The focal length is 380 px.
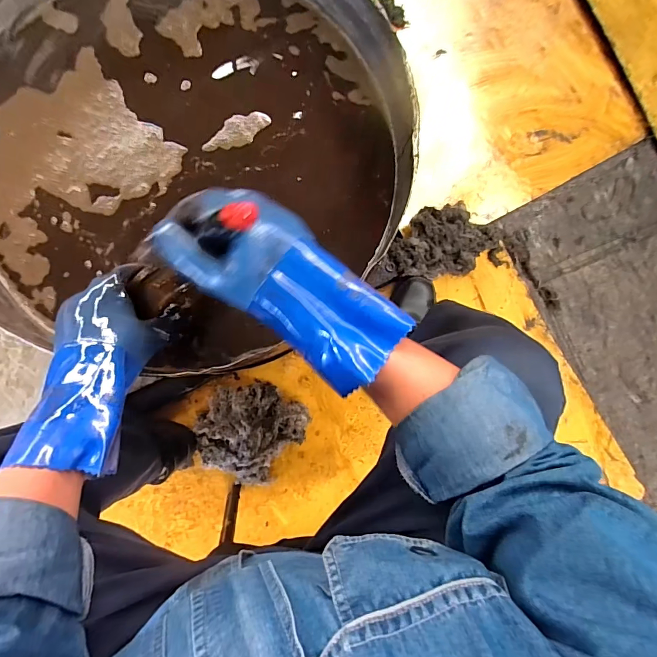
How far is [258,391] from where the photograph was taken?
28.84 inches

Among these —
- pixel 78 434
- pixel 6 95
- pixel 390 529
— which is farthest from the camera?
pixel 6 95

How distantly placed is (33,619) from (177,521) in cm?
53.1

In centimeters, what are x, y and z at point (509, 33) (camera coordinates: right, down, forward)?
(39.4, -64.1, 82.8)

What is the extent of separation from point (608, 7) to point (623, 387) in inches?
31.54

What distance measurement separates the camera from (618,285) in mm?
783

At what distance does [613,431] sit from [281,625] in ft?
2.65

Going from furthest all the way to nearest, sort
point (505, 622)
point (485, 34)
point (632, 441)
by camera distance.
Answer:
point (485, 34), point (632, 441), point (505, 622)

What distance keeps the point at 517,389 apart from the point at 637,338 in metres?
0.65

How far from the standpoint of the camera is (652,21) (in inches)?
31.81

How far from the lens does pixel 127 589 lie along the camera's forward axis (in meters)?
0.37

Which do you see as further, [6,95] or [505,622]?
[6,95]

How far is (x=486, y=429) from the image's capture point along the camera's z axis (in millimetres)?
275

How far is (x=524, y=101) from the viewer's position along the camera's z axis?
0.84 meters

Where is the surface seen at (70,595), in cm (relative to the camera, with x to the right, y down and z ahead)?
(-18.4, 18.9, 27.0)

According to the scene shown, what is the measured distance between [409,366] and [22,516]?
0.29m

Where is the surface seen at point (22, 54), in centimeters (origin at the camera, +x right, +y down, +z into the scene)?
(-38.5, -34.5, 48.0)

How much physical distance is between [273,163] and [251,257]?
26.5 cm

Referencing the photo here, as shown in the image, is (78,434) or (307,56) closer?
(78,434)

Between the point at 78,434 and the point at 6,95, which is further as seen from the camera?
the point at 6,95

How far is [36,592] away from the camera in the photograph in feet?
0.81

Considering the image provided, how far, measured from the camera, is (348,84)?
510 millimetres

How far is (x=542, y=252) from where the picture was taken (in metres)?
0.80
